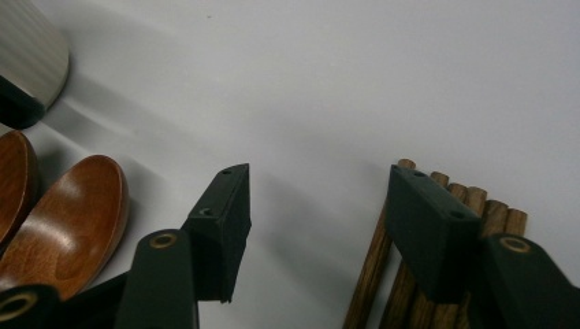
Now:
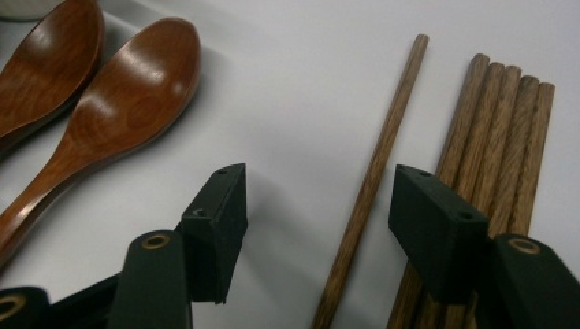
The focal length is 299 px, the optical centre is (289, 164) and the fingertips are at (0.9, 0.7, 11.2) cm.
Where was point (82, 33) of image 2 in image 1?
[18, 168]
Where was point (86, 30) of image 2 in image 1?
[21, 167]
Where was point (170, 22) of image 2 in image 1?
[97, 159]
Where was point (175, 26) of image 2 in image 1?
[101, 163]
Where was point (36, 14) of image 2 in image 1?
out of view
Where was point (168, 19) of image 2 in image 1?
[96, 157]
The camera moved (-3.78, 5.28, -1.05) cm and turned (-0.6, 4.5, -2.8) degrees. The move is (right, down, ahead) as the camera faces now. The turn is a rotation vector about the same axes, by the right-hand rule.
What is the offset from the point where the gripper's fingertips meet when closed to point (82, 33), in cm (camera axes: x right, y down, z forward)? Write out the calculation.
Match in image 1: (18, 168)
Lens distortion: small
Corrected for the turn = (18, 168) rotated by (0.6, -4.5, 2.8) degrees = (-28, 150)
Shift in y = 150 - 33 = 117 px
Pixels from centre = 150 - 164 = -14 px
Depth = (focal length × move down - pixels from centre × move ahead) / shift = (299 × 5.28 - (-14) × (-1.05)) / 117 = (1578.72 - 14.7) / 117 = 1564.02 / 117 = 13.4 cm
Right of the camera = (x - centre x) × depth / focal length = (82 - 289) × 13.4 / 299 = -9.3 cm
Down from the camera = (y - centre y) × depth / focal length = (33 - 164) × 13.4 / 299 = -5.9 cm
Offset = (right, down, depth) - fingertips = (-9.3, -5.9, 13.4) - (0.9, 0.7, 11.2) = (-10.2, -6.6, 2.2) cm
Between the fingers? no
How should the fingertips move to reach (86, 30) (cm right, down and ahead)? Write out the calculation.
Match in image 1: (21, 167)
Lens distortion: small
Corrected for the turn = (21, 167) rotated by (0.6, -4.5, 2.8) degrees = (-24, 149)
Shift in y = 149 - 30 = 119 px
Pixels from centre = 149 - 164 = -15 px
Depth = (focal length × move down - pixels from centre × move ahead) / shift = (299 × 5.28 - (-15) × (-1.05)) / 119 = (1578.72 - 15.75) / 119 = 1562.97 / 119 = 13.1 cm
Right of the camera = (x - centre x) × depth / focal length = (86 - 289) × 13.1 / 299 = -8.9 cm
Down from the camera = (y - centre y) × depth / focal length = (30 - 164) × 13.1 / 299 = -5.9 cm
Offset = (right, down, depth) - fingertips = (-8.9, -5.9, 13.1) - (0.9, 0.7, 11.2) = (-9.8, -6.6, 1.9) cm
Between the fingers? no
